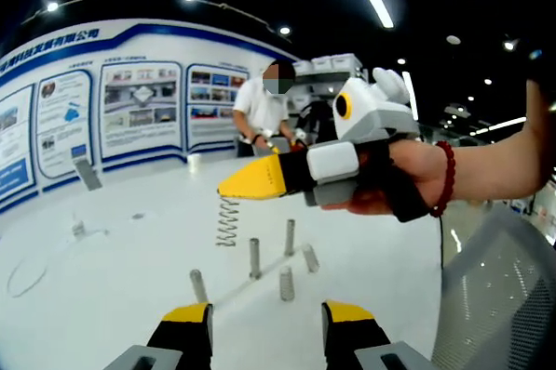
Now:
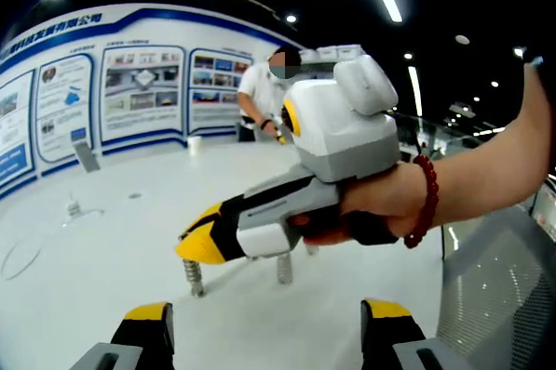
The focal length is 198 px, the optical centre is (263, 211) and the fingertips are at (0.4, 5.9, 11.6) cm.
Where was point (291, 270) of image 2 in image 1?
[293, 288]
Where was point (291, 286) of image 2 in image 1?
[294, 302]
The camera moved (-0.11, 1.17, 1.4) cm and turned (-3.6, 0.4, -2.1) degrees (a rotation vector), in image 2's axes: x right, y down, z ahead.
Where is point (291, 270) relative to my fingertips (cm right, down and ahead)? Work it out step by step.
Same point in image 1: (293, 288)
Lens distortion: small
Without the rotation = (293, 288) rotated by (3.6, -0.4, 2.1) degrees = (288, 275)
Disparity in y = 275 - 270 = 5 px, too small to triangulate
Depth ≈ 22.3 cm
Right of the camera ≈ 3.3 cm
Down from the camera ≈ 7.0 cm
Offset = (right, down, depth) - fingertips = (3.3, 7.0, 22.3) - (0.4, 5.9, 11.6) = (2.9, 1.1, 10.7) cm
Is that point where the fingertips would close? no
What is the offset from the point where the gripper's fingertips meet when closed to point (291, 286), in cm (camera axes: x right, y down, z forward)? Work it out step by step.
Same point in image 1: (294, 302)
Lens distortion: small
Without the rotation = (294, 302) rotated by (3.6, -0.4, 2.1) degrees = (289, 288)
Disparity in x = 289 - 291 = -2 px, too small to triangulate
Depth ≈ 20.6 cm
Right of the camera ≈ 3.1 cm
Down from the camera ≈ 8.4 cm
Offset = (right, down, depth) - fingertips = (3.1, 8.4, 20.6) - (0.4, 5.9, 11.6) = (2.7, 2.5, 9.0) cm
Is that point where the fingertips would close? no
